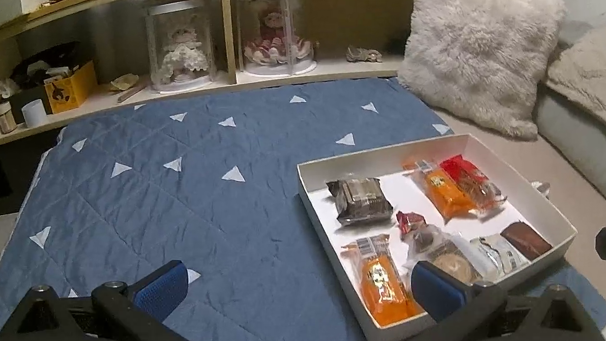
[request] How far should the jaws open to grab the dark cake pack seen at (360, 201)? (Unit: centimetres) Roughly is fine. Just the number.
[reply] 7
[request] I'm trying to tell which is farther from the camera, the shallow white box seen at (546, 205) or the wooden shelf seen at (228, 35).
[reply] wooden shelf
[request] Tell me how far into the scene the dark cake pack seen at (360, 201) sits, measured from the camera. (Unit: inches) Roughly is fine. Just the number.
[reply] 17
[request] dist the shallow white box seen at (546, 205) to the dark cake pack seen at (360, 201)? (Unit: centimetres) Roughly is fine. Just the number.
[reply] 28
